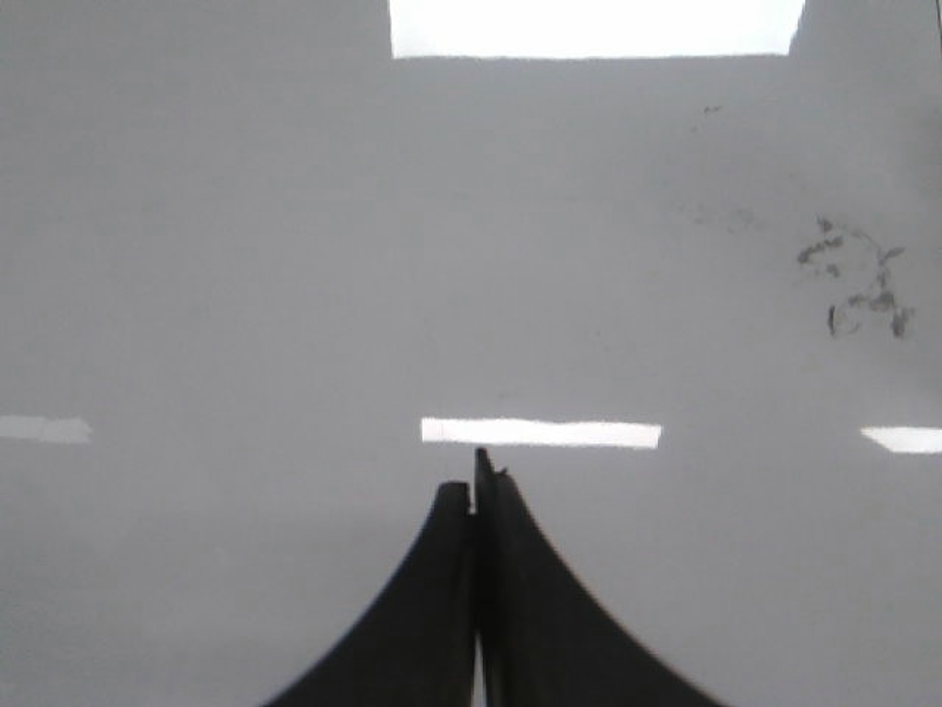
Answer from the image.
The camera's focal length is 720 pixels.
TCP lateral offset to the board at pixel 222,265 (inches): left: 4.9
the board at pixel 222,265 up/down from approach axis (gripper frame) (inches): down: 0.9
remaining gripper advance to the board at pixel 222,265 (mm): 252
